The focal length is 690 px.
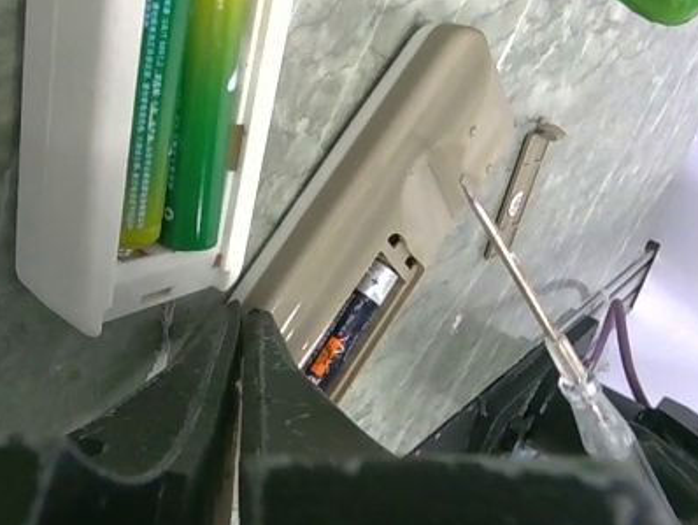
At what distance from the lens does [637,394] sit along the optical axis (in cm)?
50.9

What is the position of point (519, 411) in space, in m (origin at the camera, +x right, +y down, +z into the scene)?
(0.108, 0.095, 0.454)

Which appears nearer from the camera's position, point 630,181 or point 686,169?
point 630,181

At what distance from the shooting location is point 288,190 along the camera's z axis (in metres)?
0.16

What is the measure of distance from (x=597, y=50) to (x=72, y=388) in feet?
0.86

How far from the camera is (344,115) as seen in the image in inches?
6.59

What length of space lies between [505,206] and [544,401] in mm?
226

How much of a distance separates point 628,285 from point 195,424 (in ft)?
2.13

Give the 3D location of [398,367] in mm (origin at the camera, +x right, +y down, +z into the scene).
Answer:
(19, 41, 274)

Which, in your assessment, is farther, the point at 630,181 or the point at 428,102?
the point at 630,181

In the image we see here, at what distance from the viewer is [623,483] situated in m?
0.04

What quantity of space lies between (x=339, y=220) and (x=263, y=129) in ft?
0.15

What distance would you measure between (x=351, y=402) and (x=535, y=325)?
0.716ft

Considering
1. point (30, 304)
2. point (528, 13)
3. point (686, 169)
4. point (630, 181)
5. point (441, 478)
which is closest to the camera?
point (441, 478)

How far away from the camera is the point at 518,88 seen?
0.818 ft

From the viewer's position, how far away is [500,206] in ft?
0.94

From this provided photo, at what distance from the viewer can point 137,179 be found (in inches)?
3.79

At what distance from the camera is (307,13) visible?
5.52 inches

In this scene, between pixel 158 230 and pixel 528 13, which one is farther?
pixel 528 13

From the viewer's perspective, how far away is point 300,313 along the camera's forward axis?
155mm

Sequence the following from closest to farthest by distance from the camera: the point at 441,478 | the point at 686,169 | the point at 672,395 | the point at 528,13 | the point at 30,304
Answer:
the point at 441,478 < the point at 30,304 < the point at 528,13 < the point at 686,169 < the point at 672,395

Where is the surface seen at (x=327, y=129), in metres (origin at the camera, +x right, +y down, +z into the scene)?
(-0.005, -0.032, 0.164)
